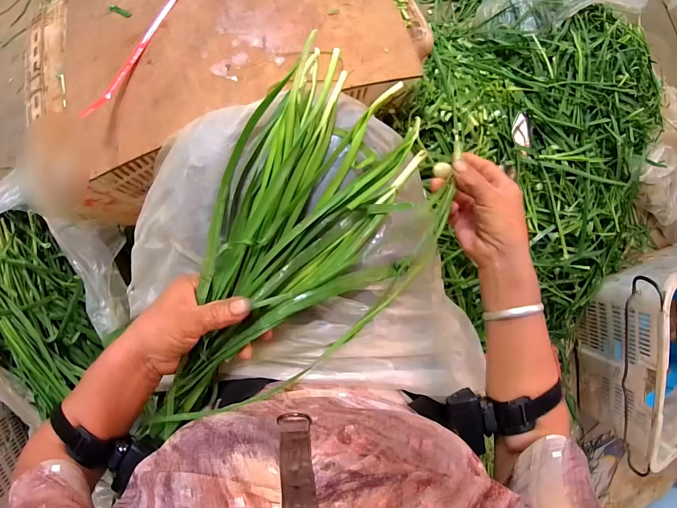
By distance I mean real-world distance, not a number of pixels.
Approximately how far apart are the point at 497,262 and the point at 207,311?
9.97 inches

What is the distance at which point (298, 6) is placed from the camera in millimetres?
390

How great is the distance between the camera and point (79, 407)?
9.54 inches

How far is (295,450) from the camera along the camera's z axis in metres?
0.202

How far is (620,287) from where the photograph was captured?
2.193 ft

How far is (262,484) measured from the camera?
0.181 metres

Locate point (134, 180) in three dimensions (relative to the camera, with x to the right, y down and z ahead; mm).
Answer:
(-296, -111, 468)

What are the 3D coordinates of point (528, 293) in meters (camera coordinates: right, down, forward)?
(0.174, 0.034, 0.303)

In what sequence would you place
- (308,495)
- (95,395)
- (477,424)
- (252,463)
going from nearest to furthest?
(308,495)
(252,463)
(95,395)
(477,424)

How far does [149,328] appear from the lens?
0.857 ft

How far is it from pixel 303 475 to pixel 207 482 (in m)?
0.058

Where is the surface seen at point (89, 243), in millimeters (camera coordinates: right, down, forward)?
(-381, -23, 467)

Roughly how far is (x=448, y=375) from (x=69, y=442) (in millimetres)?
391

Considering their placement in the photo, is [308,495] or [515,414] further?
[515,414]

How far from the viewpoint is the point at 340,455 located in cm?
20.2

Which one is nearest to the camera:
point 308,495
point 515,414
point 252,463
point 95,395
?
point 308,495

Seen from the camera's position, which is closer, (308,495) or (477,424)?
(308,495)

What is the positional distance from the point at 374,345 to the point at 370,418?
106 millimetres

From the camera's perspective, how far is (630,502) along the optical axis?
83.1cm

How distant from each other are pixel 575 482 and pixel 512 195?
0.257 m

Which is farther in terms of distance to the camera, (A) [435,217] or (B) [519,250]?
(A) [435,217]

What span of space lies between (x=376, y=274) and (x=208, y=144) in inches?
7.90

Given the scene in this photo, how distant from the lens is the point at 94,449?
0.235 meters
